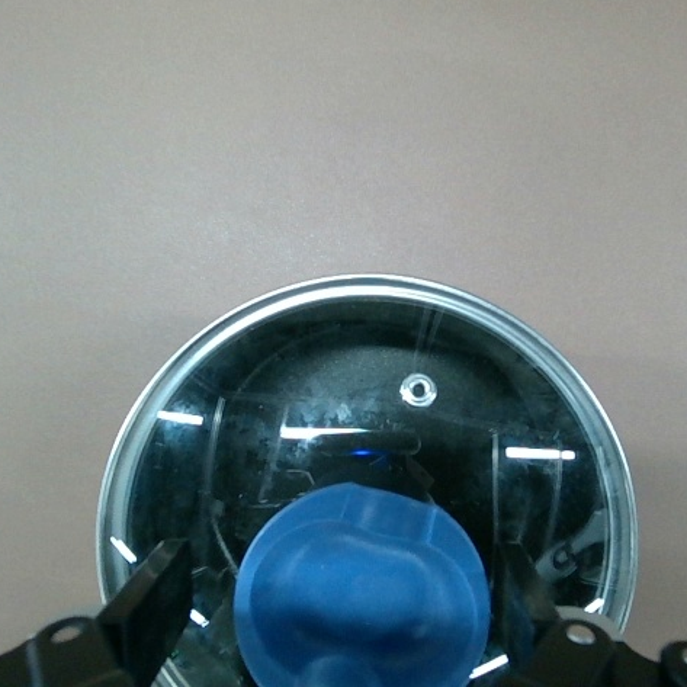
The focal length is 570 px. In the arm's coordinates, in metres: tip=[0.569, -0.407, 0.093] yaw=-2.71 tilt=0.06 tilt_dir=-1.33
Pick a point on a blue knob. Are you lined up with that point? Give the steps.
Blue knob: pixel (359, 584)
Spot straight below the gripper: (343, 557)
Error right in the picture ≈ 0.006 m
Error up in the picture ≈ 0.005 m (measured parallel to the ground, though from here the point appears below the landing spot)
Picture right, in the arm's axes = (cos(yaw), sin(yaw)) = (cos(-2.71), sin(-2.71)) = (-0.908, -0.418)
Picture up, in the arm's axes = (-sin(yaw), cos(yaw)) = (0.418, -0.908)
Move = error right × picture right + error up × picture up = 0.006 × (-0.908, -0.418) + 0.005 × (0.418, -0.908) = (-0.003, -0.007) m
Goal = tip + move = (0.569, -0.407) + (-0.003, -0.007) = (0.566, -0.414) m
Distance to move = √((-0.003)² + (-0.007)²) = 0.008 m
Lined up (within 0.02 m)? 0.008 < 0.02, so yes
